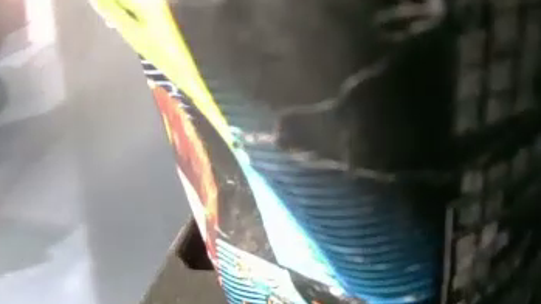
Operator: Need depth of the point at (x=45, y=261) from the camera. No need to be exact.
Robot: The camera's distance to the point at (x=45, y=261) comes out to 23 centimetres.
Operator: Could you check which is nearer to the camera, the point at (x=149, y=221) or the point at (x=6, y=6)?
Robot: Between the point at (x=149, y=221) and the point at (x=6, y=6), the one that comes first in depth is the point at (x=149, y=221).
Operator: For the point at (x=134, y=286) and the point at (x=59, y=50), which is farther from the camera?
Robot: Comparing how far the point at (x=134, y=286) and the point at (x=59, y=50) are from the camera, the farther is the point at (x=59, y=50).
